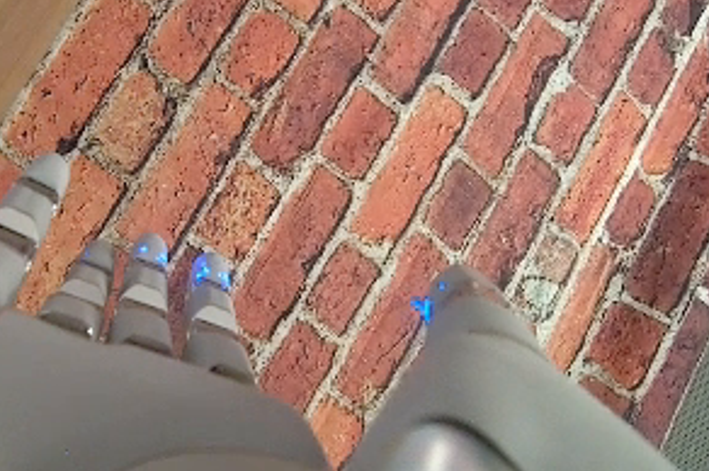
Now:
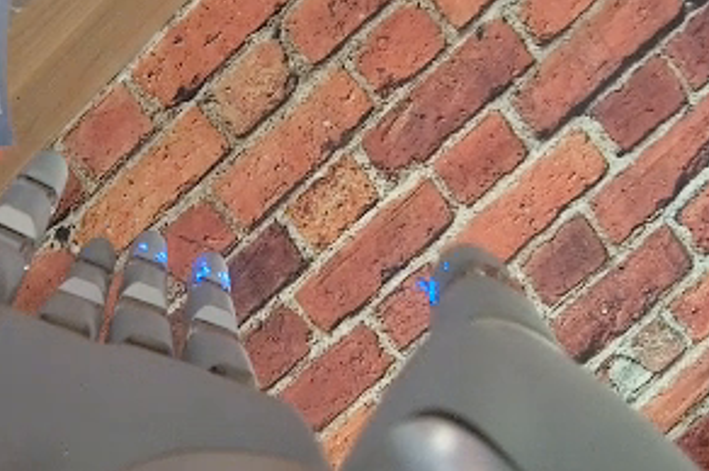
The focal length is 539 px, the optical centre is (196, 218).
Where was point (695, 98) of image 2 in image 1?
[515, 35]
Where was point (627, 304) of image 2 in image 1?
[520, 228]
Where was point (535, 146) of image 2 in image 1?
[402, 110]
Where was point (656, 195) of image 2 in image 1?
[513, 125]
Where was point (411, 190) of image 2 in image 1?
[307, 179]
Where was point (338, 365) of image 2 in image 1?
[287, 369]
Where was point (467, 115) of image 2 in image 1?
[337, 97]
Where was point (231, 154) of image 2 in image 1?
[129, 191]
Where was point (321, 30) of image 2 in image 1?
[185, 51]
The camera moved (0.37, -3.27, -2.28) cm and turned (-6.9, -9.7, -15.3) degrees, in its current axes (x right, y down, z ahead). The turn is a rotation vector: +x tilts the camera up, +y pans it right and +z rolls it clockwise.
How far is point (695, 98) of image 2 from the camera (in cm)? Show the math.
Same point in image 1: (515, 35)
Lens distortion: small, but non-square pixels can throw off triangulation
Depth ~ 55.5 cm
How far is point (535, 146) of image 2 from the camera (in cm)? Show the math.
Same point in image 1: (402, 110)
Lens distortion: small, but non-square pixels can throw off triangulation
Depth ~ 55.8 cm
